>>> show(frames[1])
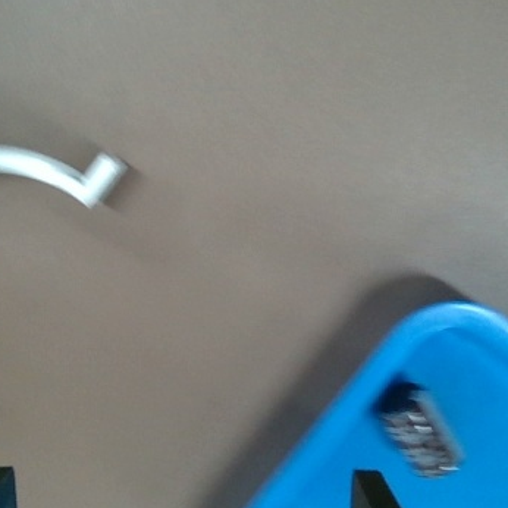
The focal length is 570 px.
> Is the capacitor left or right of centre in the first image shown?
right
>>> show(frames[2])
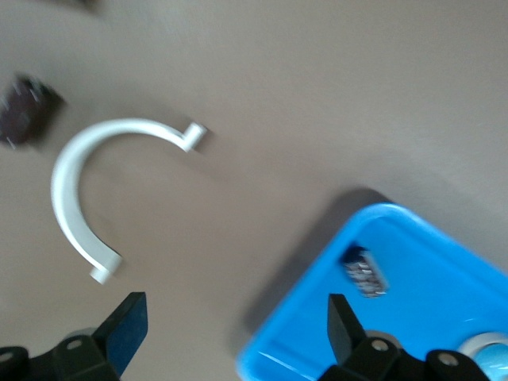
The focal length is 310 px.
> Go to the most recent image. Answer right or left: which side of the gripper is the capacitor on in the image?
right
